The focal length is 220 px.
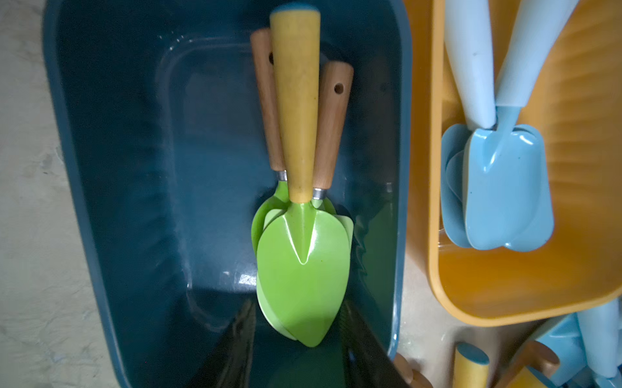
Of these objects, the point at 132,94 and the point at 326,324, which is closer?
the point at 132,94

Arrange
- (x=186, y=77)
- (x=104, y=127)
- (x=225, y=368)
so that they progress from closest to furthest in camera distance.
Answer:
(x=225, y=368) < (x=104, y=127) < (x=186, y=77)

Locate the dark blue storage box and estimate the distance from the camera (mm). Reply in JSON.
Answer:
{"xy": [99, 168], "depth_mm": 104}

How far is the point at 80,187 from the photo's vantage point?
0.095m

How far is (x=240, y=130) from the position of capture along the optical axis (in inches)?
6.18

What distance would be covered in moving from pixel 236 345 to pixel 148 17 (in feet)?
0.507

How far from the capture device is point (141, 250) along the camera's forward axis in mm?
133

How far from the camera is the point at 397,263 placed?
12.6 centimetres

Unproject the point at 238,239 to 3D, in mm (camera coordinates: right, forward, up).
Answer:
(-58, 172, -34)

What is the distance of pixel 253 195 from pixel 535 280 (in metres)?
0.220

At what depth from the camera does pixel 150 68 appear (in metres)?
0.133

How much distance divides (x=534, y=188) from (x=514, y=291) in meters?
0.072

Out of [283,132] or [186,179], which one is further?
[186,179]

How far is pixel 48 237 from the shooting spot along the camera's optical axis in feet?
0.522

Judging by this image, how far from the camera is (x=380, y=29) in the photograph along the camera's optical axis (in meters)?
0.110

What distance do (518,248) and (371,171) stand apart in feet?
0.433

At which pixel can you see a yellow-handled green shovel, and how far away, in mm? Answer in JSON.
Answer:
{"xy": [297, 117], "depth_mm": 119}

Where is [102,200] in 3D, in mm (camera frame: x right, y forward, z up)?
(-105, 106, -3)

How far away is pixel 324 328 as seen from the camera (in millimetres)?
172
